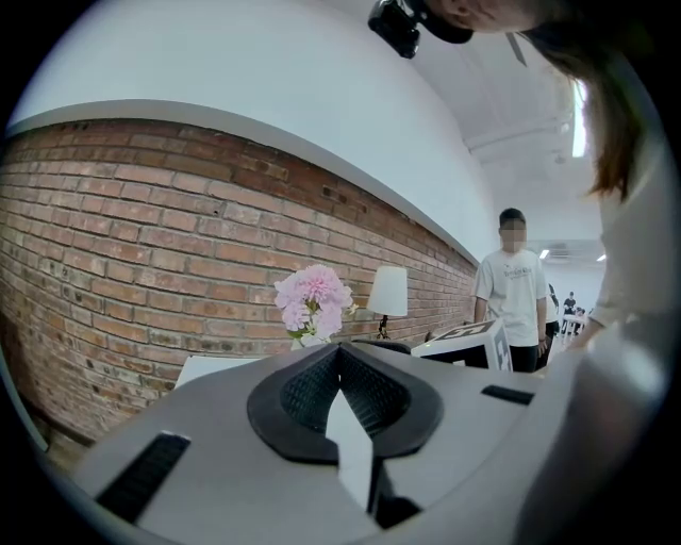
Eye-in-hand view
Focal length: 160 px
[request] which one closer to camera, the spot at column 295, row 235 or the spot at column 301, row 325?
[reply] The spot at column 301, row 325, I think.
[request] which one closer to camera, the spot at column 466, row 164 or the spot at column 292, row 165?
[reply] The spot at column 292, row 165, I think.
[request] Estimate depth: the spot at column 377, row 188. Give it in inches.
[reply] The camera is 23.1 in from the spot at column 377, row 188.
